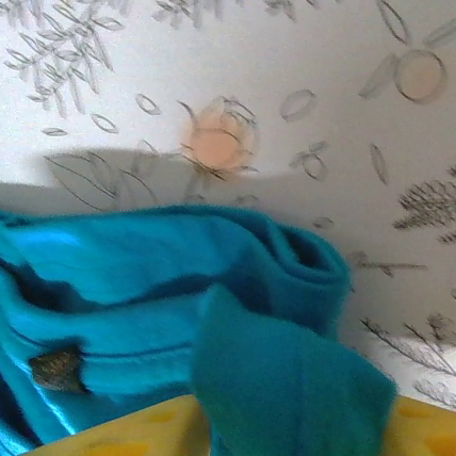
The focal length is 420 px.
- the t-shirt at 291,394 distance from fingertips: 18mm
